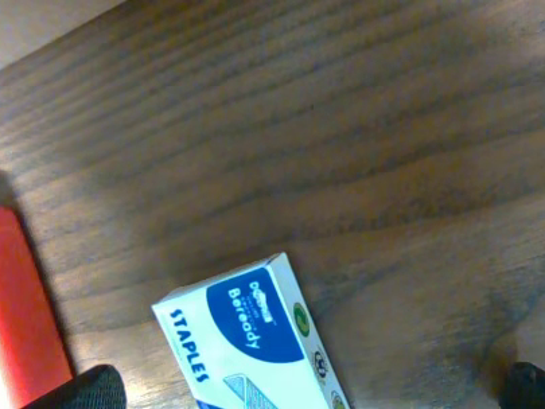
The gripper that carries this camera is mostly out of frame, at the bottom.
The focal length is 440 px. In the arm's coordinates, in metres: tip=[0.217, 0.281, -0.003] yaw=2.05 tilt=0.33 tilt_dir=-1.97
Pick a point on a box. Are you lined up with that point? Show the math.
Box: at (237, 323)
Spot straight below the gripper: (308, 400)
Offset right in the image ≈ -0.014 m
Offset up in the image ≈ 0.019 m
Image right, in the arm's axes = (cos(yaw), sin(yaw)) = (cos(2.05), sin(2.05)) = (-0.461, 0.887)
Image up, in the arm's axes = (-sin(yaw), cos(yaw)) = (-0.887, -0.461)
Move = offset right × image right + offset up × image up = -0.014 × (-0.461, 0.887) + 0.019 × (-0.887, -0.461) = (-0.010, -0.021) m
New position = tip + move = (0.217, 0.281) + (-0.010, -0.021) = (0.207, 0.260) m
Length of the move = √((-0.010)² + (-0.021)²) = 0.023 m
Lined up (within 0.02 m)? 0.023 ≥ 0.02, so no
